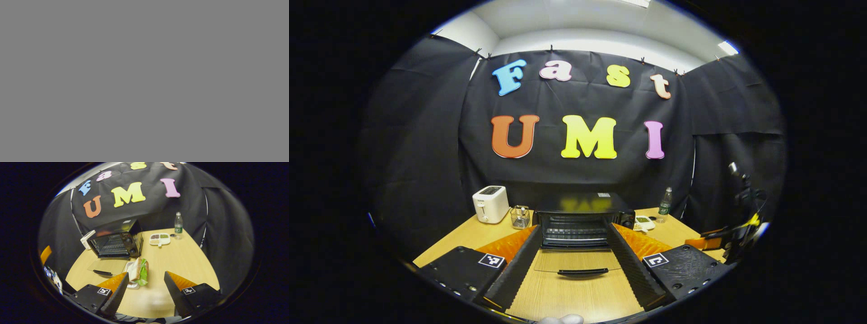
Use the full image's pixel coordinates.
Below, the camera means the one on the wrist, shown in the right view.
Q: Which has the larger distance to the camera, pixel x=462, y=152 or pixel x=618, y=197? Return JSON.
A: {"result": "pixel x=462, y=152"}
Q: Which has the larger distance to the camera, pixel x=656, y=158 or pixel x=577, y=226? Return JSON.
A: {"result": "pixel x=656, y=158"}
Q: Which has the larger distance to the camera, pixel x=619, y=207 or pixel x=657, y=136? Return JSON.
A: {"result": "pixel x=657, y=136"}
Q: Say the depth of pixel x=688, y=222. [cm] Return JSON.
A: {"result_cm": 75.9}
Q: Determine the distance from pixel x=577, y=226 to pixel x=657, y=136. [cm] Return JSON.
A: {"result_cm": 76.7}
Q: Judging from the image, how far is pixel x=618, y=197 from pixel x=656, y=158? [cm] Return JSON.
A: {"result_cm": 49.9}
